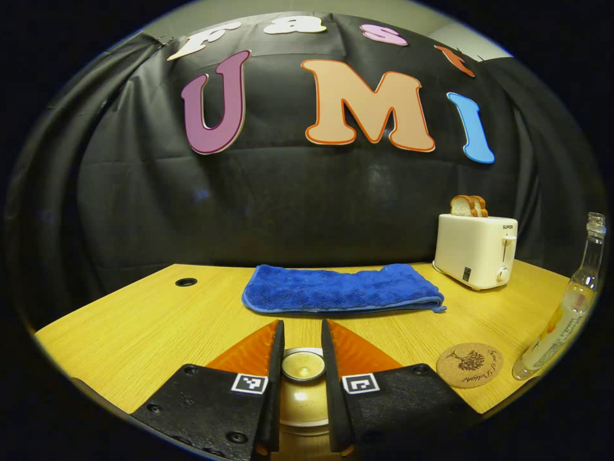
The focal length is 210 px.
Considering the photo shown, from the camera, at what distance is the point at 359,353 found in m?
0.089

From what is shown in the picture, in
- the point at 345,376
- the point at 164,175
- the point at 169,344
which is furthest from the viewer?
the point at 164,175

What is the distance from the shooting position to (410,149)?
41.7cm

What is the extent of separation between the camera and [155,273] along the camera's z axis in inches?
17.69

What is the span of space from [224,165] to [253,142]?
0.097 meters

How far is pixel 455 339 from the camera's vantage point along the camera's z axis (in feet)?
0.573

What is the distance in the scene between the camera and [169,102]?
1.322 ft

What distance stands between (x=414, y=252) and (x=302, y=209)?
1.056 ft

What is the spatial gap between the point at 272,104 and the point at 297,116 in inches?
2.96

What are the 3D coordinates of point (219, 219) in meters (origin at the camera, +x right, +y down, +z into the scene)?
(-0.227, -0.034, 0.493)

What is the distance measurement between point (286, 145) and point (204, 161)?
0.222 meters

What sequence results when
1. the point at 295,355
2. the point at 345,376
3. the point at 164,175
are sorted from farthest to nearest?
the point at 164,175 → the point at 295,355 → the point at 345,376

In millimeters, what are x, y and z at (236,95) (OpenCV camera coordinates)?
(-145, -325, 326)

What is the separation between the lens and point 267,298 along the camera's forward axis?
0.292 m

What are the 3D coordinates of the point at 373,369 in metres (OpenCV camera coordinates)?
(0.032, 0.073, 0.071)

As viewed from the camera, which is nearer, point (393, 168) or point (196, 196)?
point (393, 168)

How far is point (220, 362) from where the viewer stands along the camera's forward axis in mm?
75

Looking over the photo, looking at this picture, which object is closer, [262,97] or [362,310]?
[362,310]

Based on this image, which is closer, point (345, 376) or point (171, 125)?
point (345, 376)

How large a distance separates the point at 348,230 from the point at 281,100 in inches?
15.81

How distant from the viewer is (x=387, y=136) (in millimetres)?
412

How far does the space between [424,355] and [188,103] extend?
77.0 centimetres

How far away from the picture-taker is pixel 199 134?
0.421m
